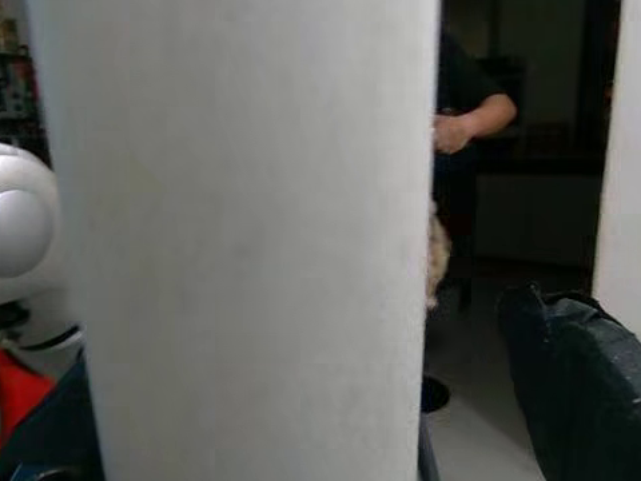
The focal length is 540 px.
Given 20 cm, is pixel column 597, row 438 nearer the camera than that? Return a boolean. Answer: true
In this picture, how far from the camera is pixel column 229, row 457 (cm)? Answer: around 5 cm
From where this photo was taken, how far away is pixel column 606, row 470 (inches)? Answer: around 3 in
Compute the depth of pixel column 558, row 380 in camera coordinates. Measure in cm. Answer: around 8 cm
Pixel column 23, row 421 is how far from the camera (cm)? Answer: around 7 cm
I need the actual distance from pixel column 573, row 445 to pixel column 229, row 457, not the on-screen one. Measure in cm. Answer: around 5 cm
